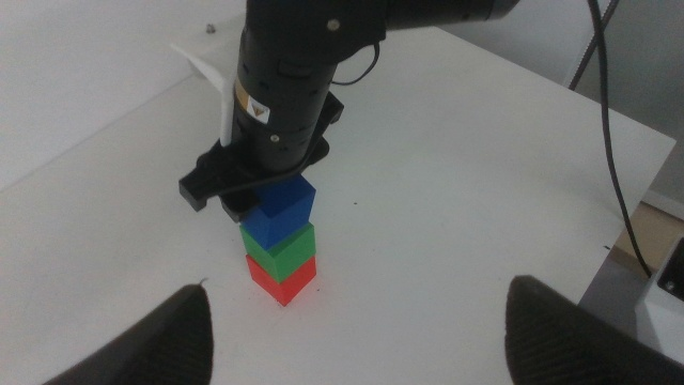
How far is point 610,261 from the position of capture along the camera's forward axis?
586 mm

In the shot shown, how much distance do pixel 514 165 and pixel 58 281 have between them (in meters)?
0.553

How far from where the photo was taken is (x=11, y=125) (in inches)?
22.45

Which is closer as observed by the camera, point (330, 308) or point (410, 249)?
point (330, 308)

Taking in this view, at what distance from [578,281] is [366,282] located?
0.227 m

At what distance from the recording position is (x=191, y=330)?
10.4cm

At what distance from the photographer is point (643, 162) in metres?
0.614

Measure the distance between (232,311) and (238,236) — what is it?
3.63 inches

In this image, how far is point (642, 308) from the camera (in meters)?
0.464

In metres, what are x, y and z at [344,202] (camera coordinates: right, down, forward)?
(-0.003, 0.009, 0.586)

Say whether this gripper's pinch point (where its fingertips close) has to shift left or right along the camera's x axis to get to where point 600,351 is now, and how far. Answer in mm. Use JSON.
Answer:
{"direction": "right", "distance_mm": 38}

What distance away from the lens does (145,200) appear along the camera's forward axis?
23.53 inches

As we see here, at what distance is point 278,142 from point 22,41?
411 millimetres

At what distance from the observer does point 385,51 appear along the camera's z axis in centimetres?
75.2

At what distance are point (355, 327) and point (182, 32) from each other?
0.472 metres

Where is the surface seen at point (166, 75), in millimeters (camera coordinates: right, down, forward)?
(-260, -172, 698)

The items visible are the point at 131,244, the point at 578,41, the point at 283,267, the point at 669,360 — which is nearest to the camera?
the point at 669,360

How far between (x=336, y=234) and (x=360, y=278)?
2.45 inches

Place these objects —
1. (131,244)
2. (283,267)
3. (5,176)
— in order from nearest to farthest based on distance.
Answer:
(283,267) → (131,244) → (5,176)

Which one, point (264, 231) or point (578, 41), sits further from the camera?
point (578, 41)

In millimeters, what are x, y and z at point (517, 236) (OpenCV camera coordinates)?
(195, 48, 554)

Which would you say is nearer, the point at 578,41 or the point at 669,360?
the point at 669,360

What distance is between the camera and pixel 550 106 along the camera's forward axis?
26.56 inches

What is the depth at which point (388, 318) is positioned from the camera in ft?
1.641

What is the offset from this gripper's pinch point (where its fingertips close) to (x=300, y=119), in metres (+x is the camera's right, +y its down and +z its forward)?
(-0.031, -0.073, 0.162)

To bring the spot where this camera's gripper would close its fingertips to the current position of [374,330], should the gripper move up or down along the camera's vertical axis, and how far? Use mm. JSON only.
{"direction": "down", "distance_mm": 110}

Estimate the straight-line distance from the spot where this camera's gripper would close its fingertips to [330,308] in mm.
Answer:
400
